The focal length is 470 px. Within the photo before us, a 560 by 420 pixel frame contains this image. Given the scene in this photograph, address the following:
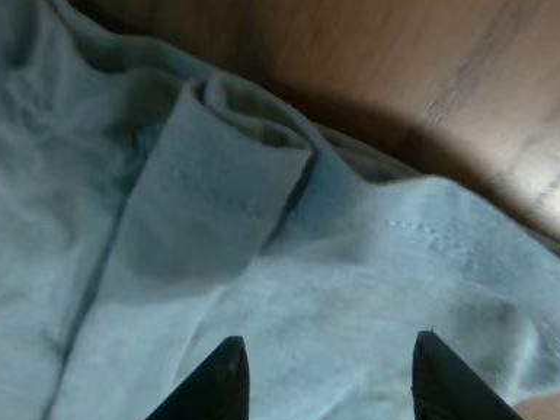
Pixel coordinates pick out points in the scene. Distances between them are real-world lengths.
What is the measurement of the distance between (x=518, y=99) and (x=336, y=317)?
0.07 meters

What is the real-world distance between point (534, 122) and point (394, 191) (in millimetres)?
37

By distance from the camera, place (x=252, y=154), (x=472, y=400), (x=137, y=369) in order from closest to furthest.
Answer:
(x=472, y=400) < (x=252, y=154) < (x=137, y=369)

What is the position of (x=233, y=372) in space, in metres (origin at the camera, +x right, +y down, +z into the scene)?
(-0.008, 0.028, 0.082)

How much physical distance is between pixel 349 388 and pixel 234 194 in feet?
0.24

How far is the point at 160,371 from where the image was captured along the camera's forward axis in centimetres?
14.2

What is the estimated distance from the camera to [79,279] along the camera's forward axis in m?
0.13

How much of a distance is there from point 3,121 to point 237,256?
62 mm

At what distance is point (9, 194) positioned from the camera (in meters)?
0.12

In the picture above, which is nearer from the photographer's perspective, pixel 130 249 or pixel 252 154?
pixel 252 154

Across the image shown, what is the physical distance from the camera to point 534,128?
0.10m

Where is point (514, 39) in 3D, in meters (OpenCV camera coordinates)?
(0.051, -0.037, 0.097)

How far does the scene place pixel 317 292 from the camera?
123 mm

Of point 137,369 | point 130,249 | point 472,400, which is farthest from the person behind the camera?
point 137,369

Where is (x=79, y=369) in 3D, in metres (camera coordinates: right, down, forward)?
(-0.057, 0.046, 0.142)

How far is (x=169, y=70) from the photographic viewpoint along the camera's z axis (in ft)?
0.34

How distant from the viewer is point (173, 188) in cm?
10.5

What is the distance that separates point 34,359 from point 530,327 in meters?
0.14

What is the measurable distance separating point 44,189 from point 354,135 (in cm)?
7.6

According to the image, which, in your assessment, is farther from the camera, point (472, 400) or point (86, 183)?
point (86, 183)

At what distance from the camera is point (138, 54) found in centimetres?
10.4

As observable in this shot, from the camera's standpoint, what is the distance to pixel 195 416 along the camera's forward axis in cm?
6.5

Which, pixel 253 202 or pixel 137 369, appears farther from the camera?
pixel 137 369
